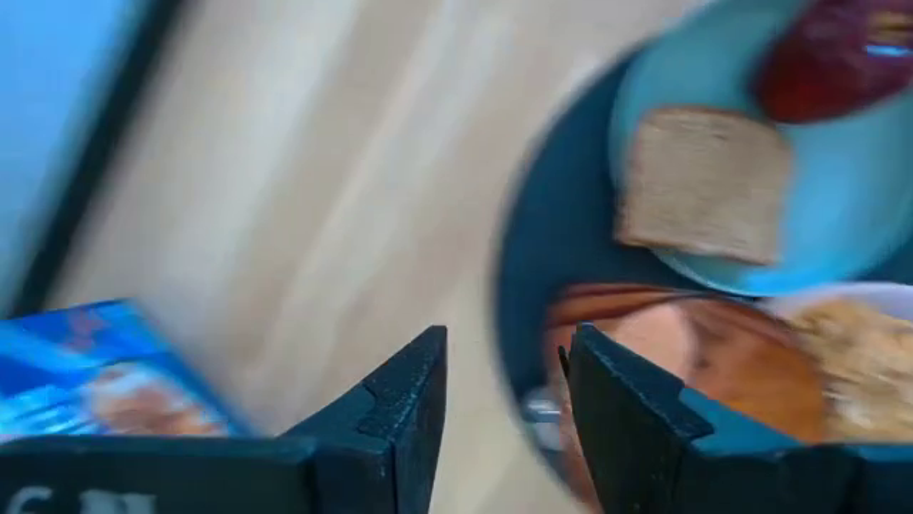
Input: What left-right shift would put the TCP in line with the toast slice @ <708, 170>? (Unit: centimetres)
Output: right: 13.8
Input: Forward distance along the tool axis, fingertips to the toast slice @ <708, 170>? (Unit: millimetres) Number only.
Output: 181
